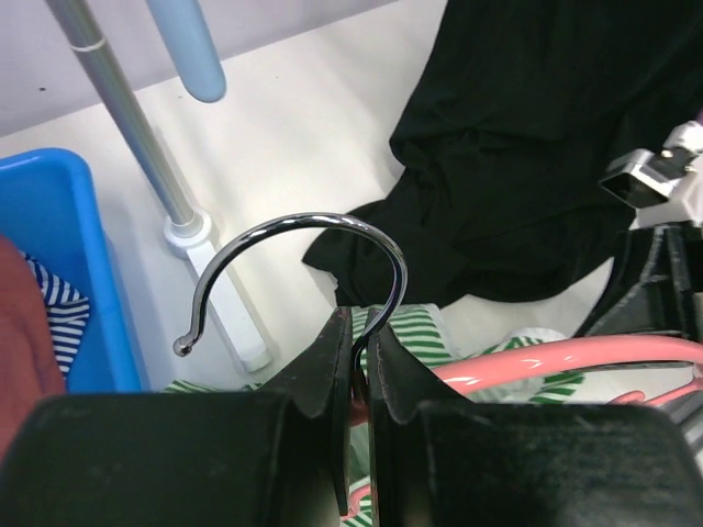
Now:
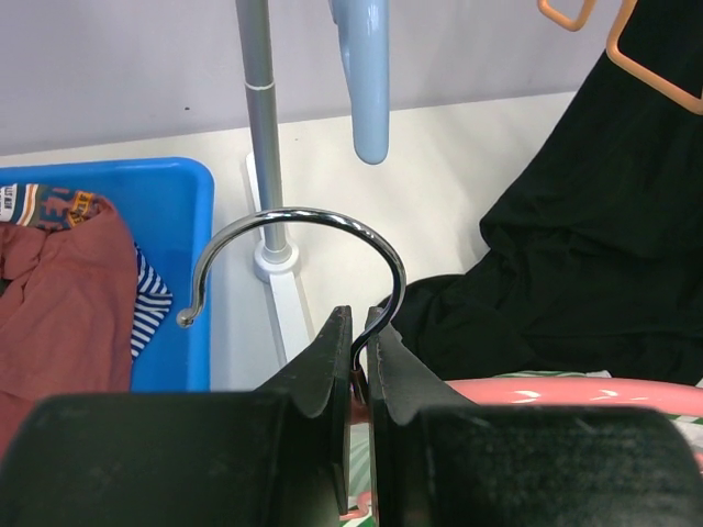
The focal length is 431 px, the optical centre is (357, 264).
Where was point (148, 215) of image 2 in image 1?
[30, 221]
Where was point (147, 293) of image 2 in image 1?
[58, 304]
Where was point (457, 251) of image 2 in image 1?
[374, 176]
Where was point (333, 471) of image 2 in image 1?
on the gripper
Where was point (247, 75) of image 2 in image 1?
[69, 35]
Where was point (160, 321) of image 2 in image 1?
[83, 328]
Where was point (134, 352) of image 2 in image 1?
[64, 368]
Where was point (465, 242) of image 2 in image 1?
[380, 164]
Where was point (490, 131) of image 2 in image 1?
[383, 41]
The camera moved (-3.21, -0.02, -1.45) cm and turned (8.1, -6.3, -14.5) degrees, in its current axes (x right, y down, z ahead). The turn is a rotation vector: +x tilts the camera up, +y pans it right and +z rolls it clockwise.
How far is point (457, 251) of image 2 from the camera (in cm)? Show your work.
In image 1: (374, 176)
Lens distortion: small
Corrected for the turn = (374, 176) rotated by (-8.1, 6.3, 14.5) degrees = (435, 250)
Disparity in x = 435 − 457 = -22 px
Pixels from centre = 435 − 357 = 78 px
Depth = (focal length × move right − pixels from centre × move ahead) ÷ disparity = (431 × (-3.21) − 78 × (-1.45)) ÷ (-22) = (-1383.51 − (-113.1)) ÷ (-22) = -1270.41 ÷ (-22) = 57.7 cm
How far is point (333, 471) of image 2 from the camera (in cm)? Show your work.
In image 1: it moves with the camera, so can't triangulate
Depth by eye ≈ 5.8 cm
